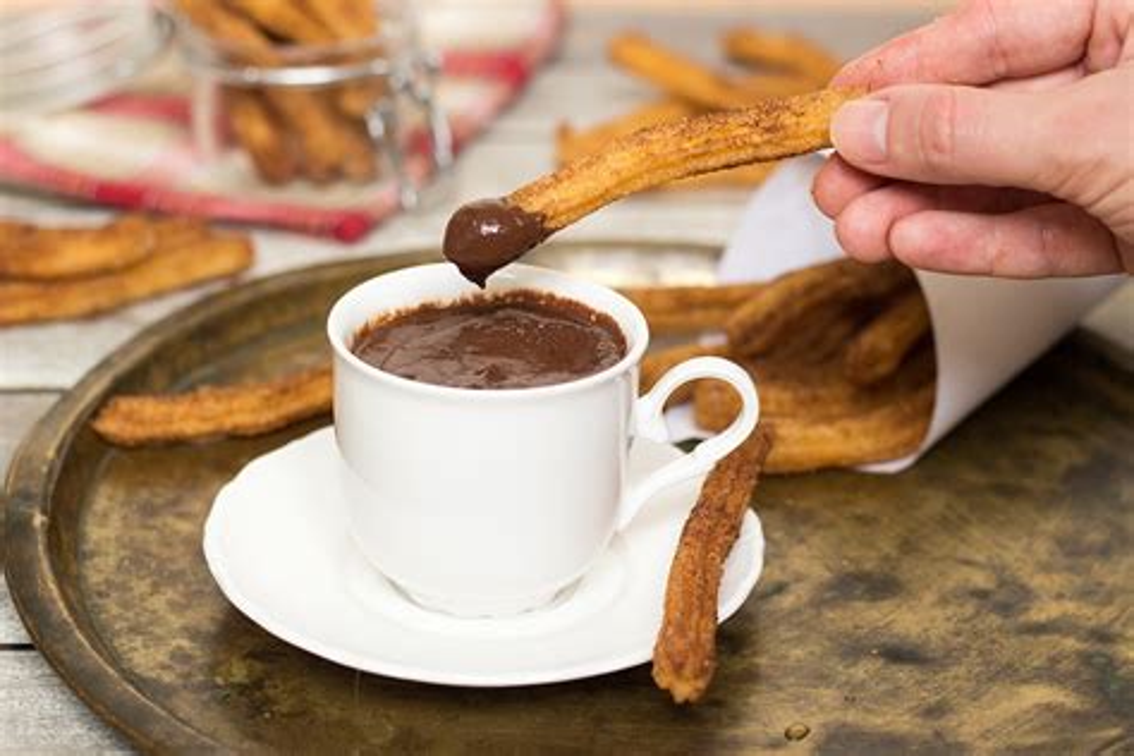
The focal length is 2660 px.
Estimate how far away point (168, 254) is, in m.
0.943
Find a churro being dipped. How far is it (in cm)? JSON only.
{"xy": [632, 171], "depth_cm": 70.1}
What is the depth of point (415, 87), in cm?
102.9
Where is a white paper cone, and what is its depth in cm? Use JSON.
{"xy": [953, 305], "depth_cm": 80.4}
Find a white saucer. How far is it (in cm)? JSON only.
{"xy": [410, 639], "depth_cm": 67.8}
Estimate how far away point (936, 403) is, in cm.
79.8
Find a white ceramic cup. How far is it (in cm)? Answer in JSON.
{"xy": [501, 455], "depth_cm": 65.9}
